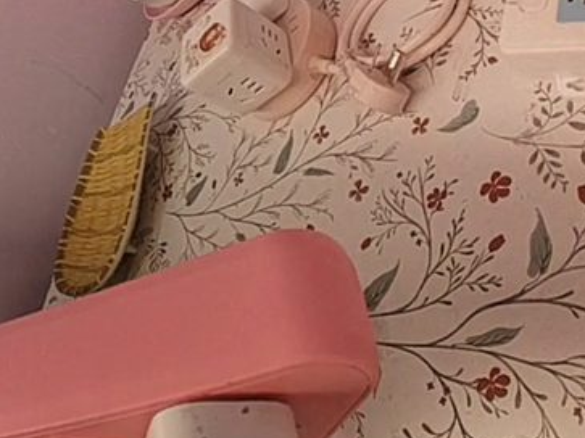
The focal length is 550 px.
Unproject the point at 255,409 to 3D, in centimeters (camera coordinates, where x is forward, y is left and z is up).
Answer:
(9.1, 0.6, -3.3)

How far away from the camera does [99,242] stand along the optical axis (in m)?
0.558

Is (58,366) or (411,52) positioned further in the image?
(411,52)

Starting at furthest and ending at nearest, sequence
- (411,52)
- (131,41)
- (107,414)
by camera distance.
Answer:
(131,41) → (411,52) → (107,414)

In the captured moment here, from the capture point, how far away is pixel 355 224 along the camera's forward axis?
327mm

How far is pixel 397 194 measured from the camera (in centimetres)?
31.1

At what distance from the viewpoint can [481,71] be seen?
0.960 feet

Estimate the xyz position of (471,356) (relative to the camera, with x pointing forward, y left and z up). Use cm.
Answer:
(24.4, -8.5, -6.3)

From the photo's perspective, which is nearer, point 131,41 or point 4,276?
point 4,276

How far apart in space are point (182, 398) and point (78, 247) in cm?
53.0

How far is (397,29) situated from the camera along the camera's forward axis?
35.4 centimetres

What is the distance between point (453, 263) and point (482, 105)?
0.088 metres

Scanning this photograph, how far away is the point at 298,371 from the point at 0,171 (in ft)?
2.303

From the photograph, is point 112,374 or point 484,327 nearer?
point 112,374

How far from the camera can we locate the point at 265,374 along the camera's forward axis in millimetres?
90

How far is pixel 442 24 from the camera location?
0.318m

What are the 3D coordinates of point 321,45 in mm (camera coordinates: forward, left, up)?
(386, -23, 125)

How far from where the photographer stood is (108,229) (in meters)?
0.558

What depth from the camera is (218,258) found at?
107mm

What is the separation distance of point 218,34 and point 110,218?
289mm

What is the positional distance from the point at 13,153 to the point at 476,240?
0.632 meters

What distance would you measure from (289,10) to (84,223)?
0.337 m

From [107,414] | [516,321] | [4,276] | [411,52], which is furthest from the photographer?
[4,276]
